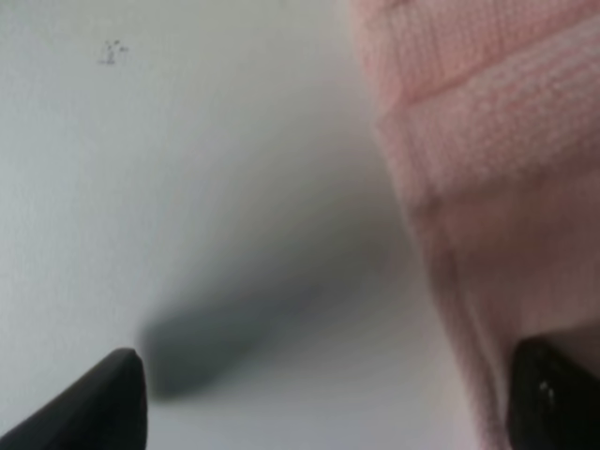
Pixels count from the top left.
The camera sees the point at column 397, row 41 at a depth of 10.3 centimetres.
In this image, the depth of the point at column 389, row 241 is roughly 11.5 centimetres.
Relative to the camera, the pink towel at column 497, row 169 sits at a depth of 10.7 centimetres.
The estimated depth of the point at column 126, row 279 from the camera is 11.8 centimetres.
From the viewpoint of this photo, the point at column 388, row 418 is 13.1 centimetres away.
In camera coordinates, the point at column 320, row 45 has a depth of 10.2 centimetres.
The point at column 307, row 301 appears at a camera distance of 12.0 centimetres.
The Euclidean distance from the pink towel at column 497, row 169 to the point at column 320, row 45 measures 4.0 centimetres.
